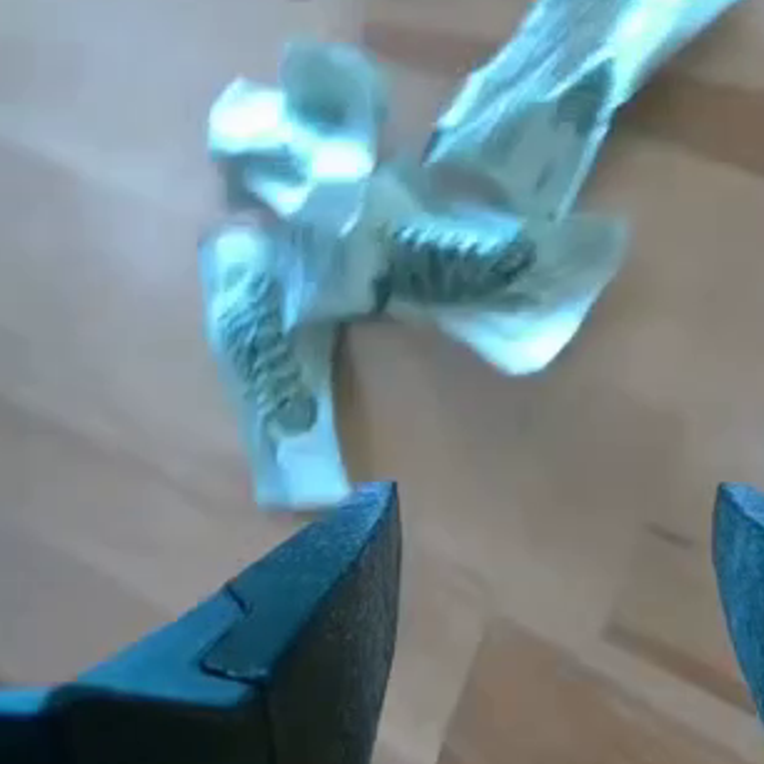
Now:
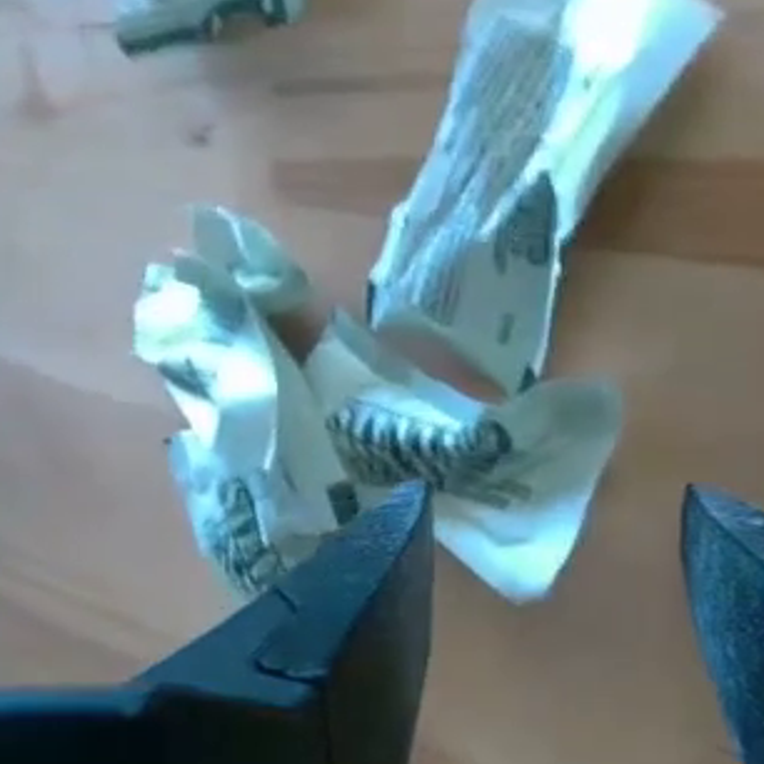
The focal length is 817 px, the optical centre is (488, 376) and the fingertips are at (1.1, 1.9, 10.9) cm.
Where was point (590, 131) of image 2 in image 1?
[646, 38]
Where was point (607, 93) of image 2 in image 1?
[664, 15]
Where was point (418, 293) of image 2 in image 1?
[482, 137]
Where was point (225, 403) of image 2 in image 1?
[318, 179]
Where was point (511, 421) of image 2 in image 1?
[540, 241]
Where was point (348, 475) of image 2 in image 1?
[388, 272]
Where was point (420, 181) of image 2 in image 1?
[505, 52]
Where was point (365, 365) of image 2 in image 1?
[411, 196]
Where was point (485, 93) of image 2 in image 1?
out of view
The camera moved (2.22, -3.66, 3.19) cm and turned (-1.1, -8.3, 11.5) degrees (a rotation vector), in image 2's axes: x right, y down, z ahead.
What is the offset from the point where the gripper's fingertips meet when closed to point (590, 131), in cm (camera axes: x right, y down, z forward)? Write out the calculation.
Match in image 1: (646, 38)
Lens distortion: small
Without the rotation = (646, 38) rotated by (1.1, 8.3, -11.5) degrees = (698, -30)
Shift in y = -30 − 131 = -161 px
Pixels from centre = -30 − 376 = -406 px
Depth = (focal length × move down − pixels from centre × move ahead) ÷ shift = (817 × (-3.66) − (-406) × 3.19) ÷ (-161) = (-2990.22 − (-1295.14)) ÷ (-161) = -1695.08 ÷ (-161) = 10.5 cm
Right of the camera = (x − centre x) × depth ÷ focal length = (590 − 488) × 10.5 ÷ 817 = 1.3 cm
Down from the camera = (y − centre y) × depth ÷ focal length = (131 − 376) × 10.5 ÷ 817 = -3.1 cm
From the fingertips = (right, down, depth) − fingertips = (1.3, -3.1, 10.5) − (1.1, 1.9, 10.9) = (0.2, -5.0, -0.4) cm
Between the fingers? no
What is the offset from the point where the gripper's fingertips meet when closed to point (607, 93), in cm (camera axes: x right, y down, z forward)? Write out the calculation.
Match in image 1: (664, 15)
Lens distortion: small
Without the rotation = (664, 15) rotated by (1.1, 8.3, -11.5) degrees = (712, -59)
Shift in y = -59 − 93 = -152 px
Pixels from centre = -59 − 376 = -435 px
Depth = (focal length × move down − pixels from centre × move ahead) ÷ shift = (817 × (-3.66) − (-435) × 3.19) ÷ (-152) = (-2990.22 − (-1387.65)) ÷ (-152) = -1602.57 ÷ (-152) = 10.5 cm
Right of the camera = (x − centre x) × depth ÷ focal length = (607 − 488) × 10.5 ÷ 817 = 1.5 cm
Down from the camera = (y − centre y) × depth ÷ focal length = (93 − 376) × 10.5 ÷ 817 = -3.6 cm
From the fingertips = (right, down, depth) − fingertips = (1.5, -3.6, 10.5) − (1.1, 1.9, 10.9) = (0.4, -5.5, -0.4) cm
Between the fingers? no
